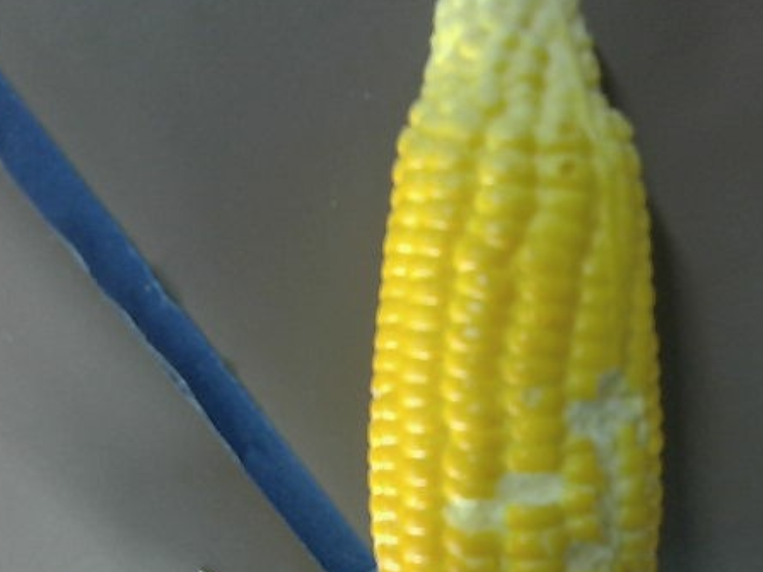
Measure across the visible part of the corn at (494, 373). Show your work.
Physical span ≈ 4.4 cm
Edge pixels: (374, 373), (656, 373)
Apparent span = 656 - 374 = 282 px
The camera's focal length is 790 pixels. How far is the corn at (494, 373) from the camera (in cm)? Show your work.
Depth = focal length * physical span / apparent span = 790 * 4.4 / 282 = 12.3 cm
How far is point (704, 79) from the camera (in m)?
0.144
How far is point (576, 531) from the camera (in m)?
0.114
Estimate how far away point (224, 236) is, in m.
0.148
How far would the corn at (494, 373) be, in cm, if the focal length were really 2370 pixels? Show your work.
Depth = focal length * physical span / apparent span = 2370 * 4.4 / 282 = 37.0 cm
